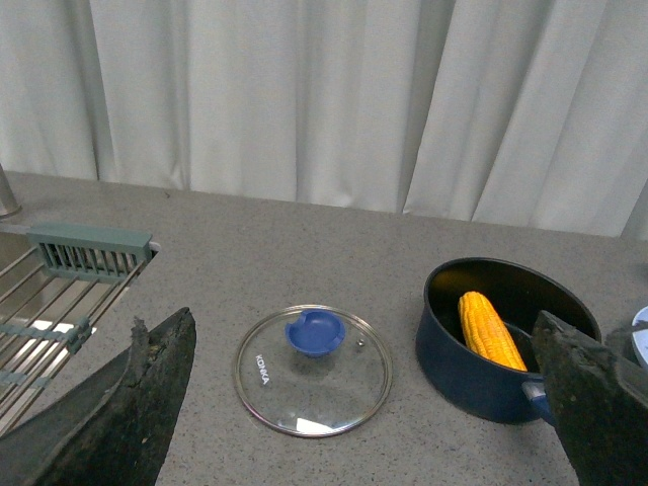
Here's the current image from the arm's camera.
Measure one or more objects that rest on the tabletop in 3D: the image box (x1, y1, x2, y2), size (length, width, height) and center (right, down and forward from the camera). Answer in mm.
glass pot lid: [234, 305, 392, 437]; [166, 165, 54]; [-10, 110, 425] mm

